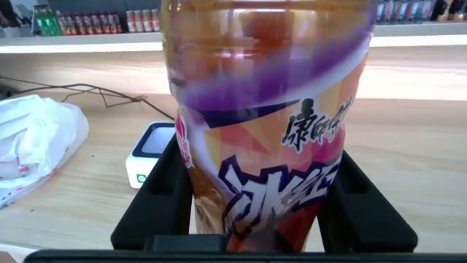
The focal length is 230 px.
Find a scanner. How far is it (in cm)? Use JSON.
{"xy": [149, 158], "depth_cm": 36.6}
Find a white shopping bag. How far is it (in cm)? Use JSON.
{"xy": [36, 139], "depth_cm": 41.8}
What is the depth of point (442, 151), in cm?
42.5
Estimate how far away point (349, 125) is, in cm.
51.2
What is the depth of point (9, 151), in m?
0.442
